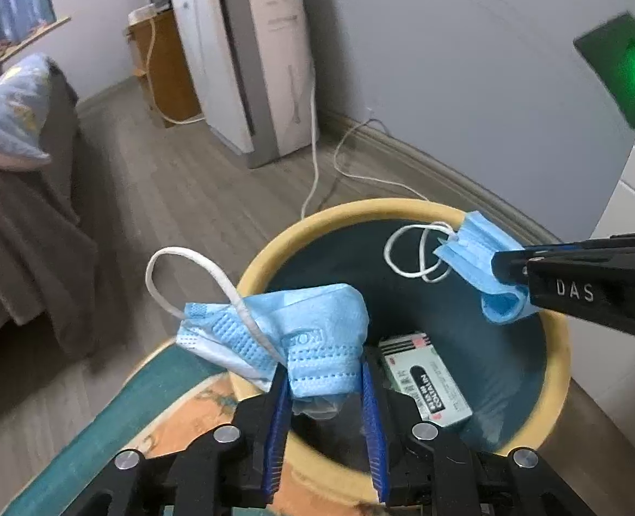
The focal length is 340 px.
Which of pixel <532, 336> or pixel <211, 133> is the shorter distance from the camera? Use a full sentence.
Between pixel <532, 336> and pixel <211, 133>, the one closer to the camera is pixel <532, 336>.
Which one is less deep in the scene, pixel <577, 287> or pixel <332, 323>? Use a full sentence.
Of pixel <332, 323> and pixel <577, 287>, the one nearer the lens is pixel <577, 287>.
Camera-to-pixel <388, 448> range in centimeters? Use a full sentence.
Pixel <388, 448> sits 7.0 cm from the camera.
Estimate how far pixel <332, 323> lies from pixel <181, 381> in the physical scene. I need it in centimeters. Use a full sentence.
The distance of pixel <181, 381> from pixel <332, 323> is about 18.0 cm.
